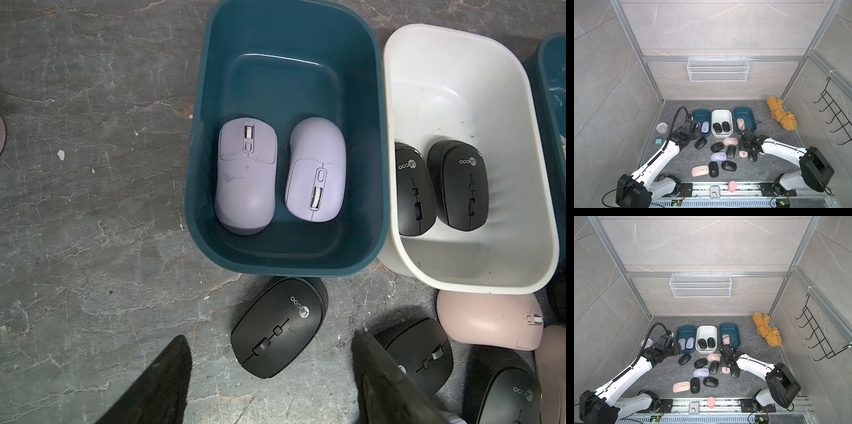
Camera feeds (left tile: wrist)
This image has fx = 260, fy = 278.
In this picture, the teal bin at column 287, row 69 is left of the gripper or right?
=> right
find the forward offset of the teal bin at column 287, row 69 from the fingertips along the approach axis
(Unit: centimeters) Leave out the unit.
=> 27.4
